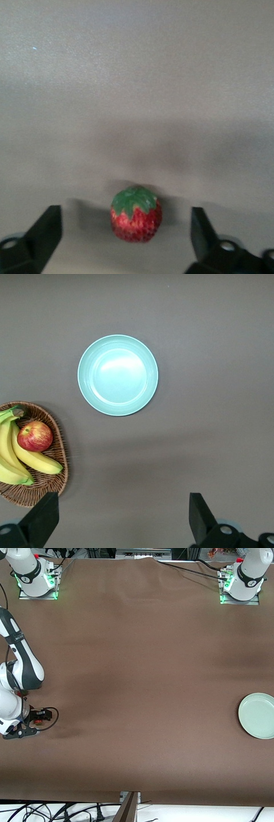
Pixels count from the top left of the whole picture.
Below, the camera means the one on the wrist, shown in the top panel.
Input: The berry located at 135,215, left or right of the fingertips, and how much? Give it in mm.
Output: Just about 6 millimeters to the right.
